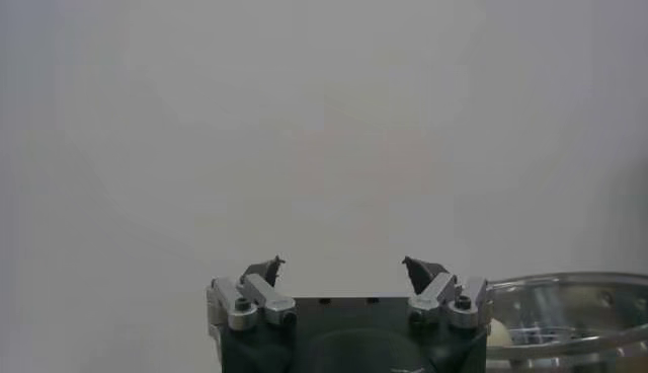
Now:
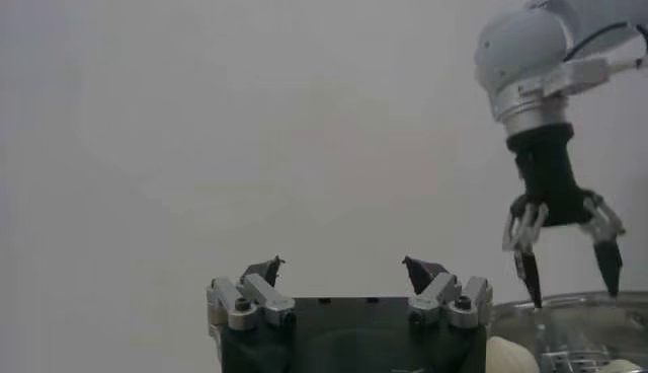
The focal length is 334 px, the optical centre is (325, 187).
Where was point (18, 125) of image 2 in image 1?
[13, 92]
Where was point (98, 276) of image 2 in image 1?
[94, 245]
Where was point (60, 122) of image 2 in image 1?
[55, 91]
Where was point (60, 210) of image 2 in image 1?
[56, 179]
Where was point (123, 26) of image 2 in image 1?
out of view
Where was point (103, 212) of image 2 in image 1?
[99, 183]
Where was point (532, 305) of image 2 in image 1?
[510, 284]
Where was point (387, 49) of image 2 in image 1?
[386, 29]
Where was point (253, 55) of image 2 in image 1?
[251, 30]
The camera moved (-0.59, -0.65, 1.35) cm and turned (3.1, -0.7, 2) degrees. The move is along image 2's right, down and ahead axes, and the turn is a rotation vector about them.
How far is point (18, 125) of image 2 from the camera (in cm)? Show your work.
In image 1: (13, 92)
Lens distortion: small
Without the rotation = (13, 92) rotated by (-3.1, 0.7, -2) degrees = (22, 123)
Parallax in x = 22 − 18 = 4 px, too small to triangulate
Estimated depth ≈ 63.1 cm
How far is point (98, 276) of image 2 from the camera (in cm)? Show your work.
In image 1: (94, 245)
Lens distortion: small
Without the rotation = (94, 245) rotated by (-3.1, 0.7, -2) degrees = (100, 271)
Parallax in y = 271 − 276 = -5 px, too small to triangulate
Estimated depth ≈ 63.7 cm
